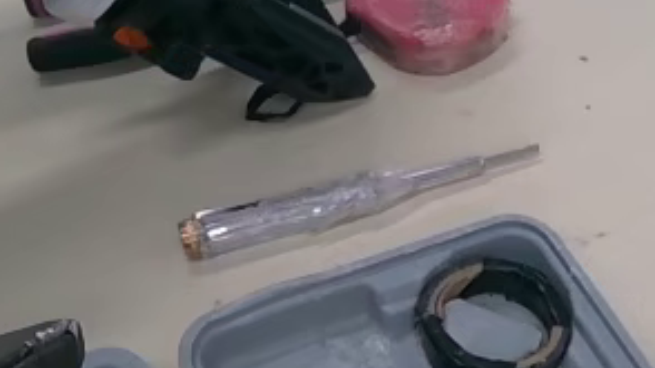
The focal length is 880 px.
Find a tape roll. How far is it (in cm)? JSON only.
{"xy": [491, 317], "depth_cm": 26.4}
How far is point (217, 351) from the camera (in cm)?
25.9
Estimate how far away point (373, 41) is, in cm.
35.9
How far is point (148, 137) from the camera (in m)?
0.344
